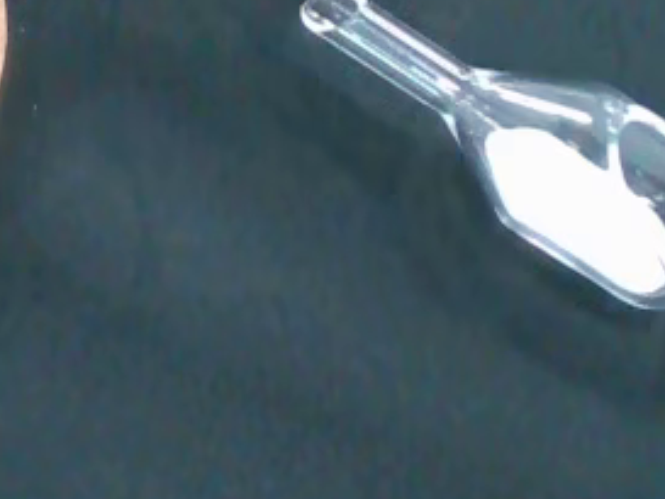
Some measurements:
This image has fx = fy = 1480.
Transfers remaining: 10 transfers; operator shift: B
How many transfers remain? 10 transfers
How far does the surface at (264, 251) lie from the point of view of this shot (cm)? About 29.4 cm.
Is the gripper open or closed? It cannot be determined from this view.
Say whether the scoop at (571, 191) is located less than 10 cm from the camera that shot this. Answer yes or no. No.
I'd like the distance from the camera to the surface at (383, 490). Answer in cm. About 29.1 cm.
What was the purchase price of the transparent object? The photo cannot show this.
What distance separates the surface at (466, 337) from the camera (cm)? About 31.2 cm.
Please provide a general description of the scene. A transparent, scoop-like object with a narrow handle and a bright white area in its wider part lies on a plain, dark bluish-grey surface. It extends beyond the right side of the view. A small part of a tan or pinkish object is visible at the left edge.
